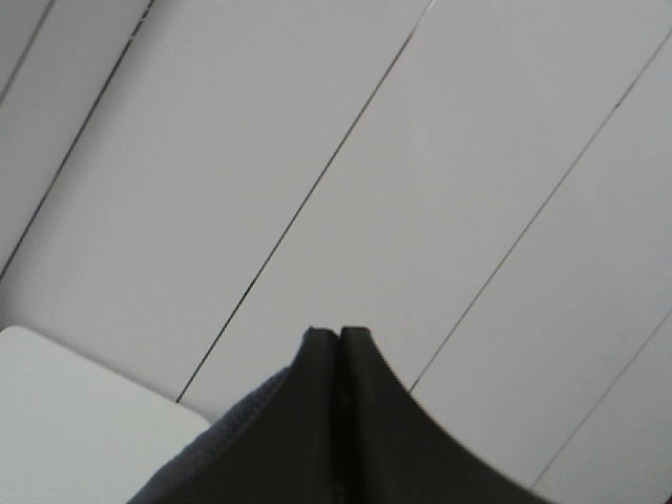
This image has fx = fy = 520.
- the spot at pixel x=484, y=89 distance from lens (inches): 36.5
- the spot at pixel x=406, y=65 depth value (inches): 35.3
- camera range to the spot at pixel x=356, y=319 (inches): 41.0
